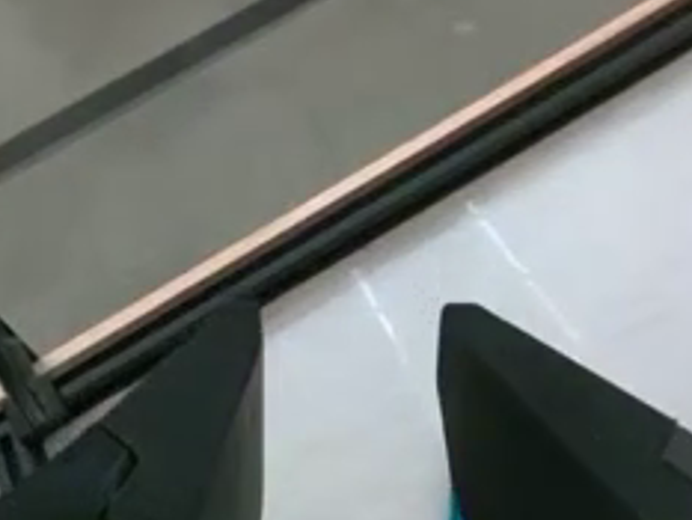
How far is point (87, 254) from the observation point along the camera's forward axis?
1.615 m

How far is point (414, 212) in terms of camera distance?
0.487m

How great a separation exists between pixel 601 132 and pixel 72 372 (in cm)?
28.7

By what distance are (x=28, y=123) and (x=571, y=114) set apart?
1.530 metres

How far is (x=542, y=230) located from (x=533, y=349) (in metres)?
0.380

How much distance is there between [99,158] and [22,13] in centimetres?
51.4

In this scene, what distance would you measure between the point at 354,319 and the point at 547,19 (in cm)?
131.6

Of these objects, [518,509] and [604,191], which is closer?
[518,509]

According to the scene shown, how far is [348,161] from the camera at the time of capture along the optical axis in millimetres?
1590

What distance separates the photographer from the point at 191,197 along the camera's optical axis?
1.625 m

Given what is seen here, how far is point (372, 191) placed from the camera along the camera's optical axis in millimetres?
486

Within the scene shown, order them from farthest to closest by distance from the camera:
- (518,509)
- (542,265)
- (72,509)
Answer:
1. (542,265)
2. (518,509)
3. (72,509)

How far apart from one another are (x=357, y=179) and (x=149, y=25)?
1.511 metres

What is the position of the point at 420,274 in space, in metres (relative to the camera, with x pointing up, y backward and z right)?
(-0.006, -0.470, 0.034)

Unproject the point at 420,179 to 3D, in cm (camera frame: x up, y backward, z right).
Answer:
(4.1, -48.3, 3.6)

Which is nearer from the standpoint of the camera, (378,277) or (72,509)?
(72,509)

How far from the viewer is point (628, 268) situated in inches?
17.57

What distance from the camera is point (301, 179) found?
1592 millimetres

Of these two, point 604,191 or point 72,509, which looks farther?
point 604,191

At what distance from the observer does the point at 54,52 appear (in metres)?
1.909

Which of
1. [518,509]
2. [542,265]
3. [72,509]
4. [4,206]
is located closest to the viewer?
[72,509]

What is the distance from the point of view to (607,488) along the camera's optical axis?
2.69 inches

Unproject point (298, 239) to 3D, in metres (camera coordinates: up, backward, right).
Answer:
(0.011, -0.480, -0.025)
